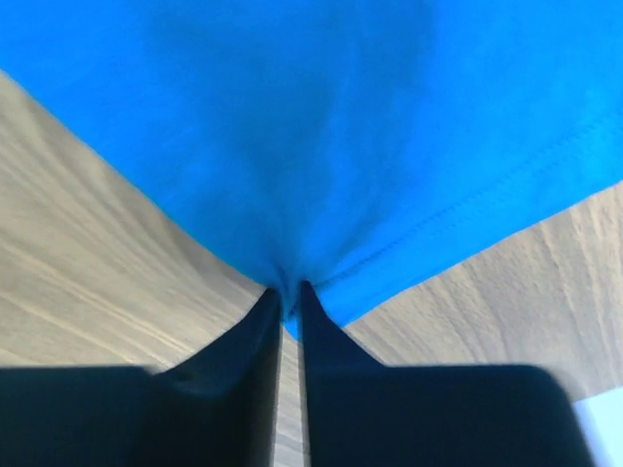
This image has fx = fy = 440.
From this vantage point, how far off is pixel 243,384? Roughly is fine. 7 cm.
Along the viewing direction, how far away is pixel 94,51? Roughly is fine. 9 cm.
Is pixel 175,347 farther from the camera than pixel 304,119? Yes.
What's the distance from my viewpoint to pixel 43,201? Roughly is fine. 11 cm.
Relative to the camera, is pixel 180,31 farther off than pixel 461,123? No.
